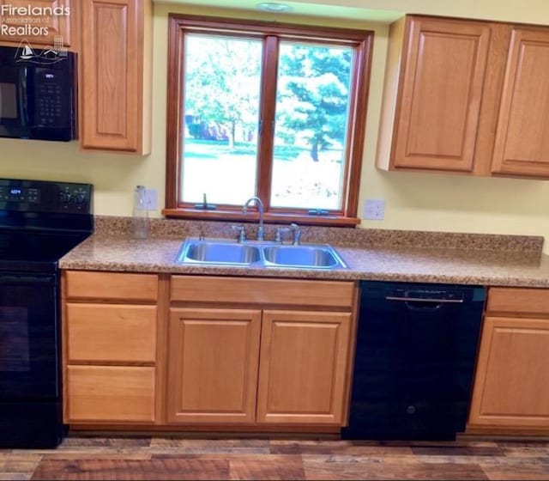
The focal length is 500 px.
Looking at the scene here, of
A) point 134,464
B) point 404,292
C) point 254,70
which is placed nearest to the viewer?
point 134,464

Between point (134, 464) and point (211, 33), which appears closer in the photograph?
point (134, 464)

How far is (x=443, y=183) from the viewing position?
2.80 metres

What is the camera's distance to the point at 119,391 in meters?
2.30

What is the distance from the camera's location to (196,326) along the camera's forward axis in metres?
2.27

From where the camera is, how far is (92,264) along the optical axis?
7.06 feet

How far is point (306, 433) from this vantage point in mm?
2512

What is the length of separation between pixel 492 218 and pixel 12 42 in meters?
2.59

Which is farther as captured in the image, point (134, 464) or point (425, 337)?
point (425, 337)

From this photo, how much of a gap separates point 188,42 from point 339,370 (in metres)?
1.82

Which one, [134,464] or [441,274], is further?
[441,274]

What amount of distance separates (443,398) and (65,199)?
2134 millimetres

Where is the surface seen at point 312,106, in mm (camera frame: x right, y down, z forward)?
(209, -729, 2748)

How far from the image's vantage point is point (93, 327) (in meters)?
2.22

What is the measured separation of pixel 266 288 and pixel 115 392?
2.78 feet

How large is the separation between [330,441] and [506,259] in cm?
133

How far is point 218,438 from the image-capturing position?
2465 millimetres

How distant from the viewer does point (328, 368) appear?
2357 mm

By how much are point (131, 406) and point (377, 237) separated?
5.08 feet

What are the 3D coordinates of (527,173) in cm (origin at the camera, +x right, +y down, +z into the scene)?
(126, -34, 252)

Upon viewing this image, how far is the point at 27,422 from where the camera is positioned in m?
2.25

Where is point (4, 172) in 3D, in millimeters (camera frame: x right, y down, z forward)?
(-1405, -355, 2619)

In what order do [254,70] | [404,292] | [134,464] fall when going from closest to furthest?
1. [134,464]
2. [404,292]
3. [254,70]
